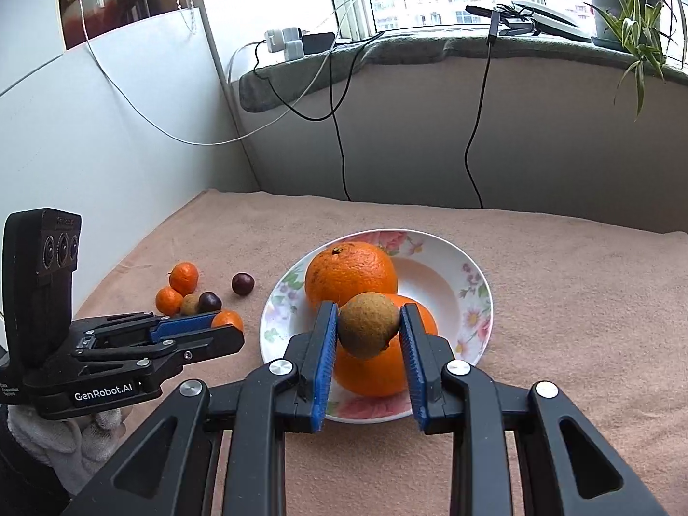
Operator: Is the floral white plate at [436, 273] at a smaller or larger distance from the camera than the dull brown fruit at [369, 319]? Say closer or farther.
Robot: Farther.
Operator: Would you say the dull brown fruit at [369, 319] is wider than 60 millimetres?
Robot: No.
